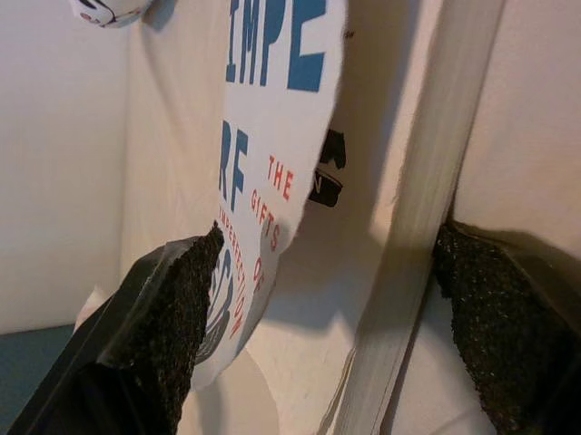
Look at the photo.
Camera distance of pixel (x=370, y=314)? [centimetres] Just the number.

9.9

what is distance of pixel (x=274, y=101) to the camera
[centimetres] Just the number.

10.1

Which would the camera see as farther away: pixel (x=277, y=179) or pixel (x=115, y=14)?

pixel (x=115, y=14)

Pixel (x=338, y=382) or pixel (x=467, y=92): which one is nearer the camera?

pixel (x=467, y=92)

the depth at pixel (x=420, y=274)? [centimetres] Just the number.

9.7

